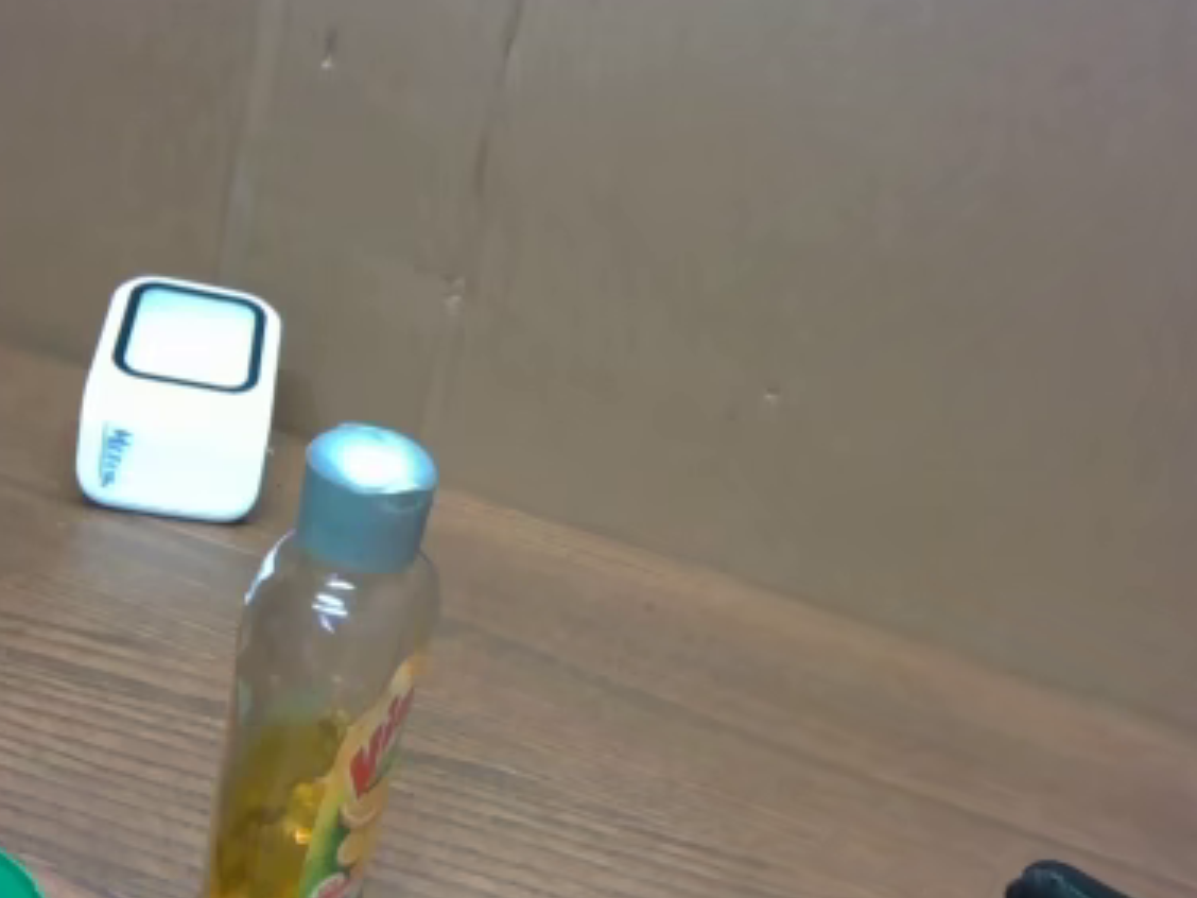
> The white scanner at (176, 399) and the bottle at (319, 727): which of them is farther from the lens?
The white scanner, by depth.
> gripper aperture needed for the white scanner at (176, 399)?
It measures about 9.0 centimeters.
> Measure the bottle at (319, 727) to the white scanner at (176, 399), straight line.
~30.7 centimeters
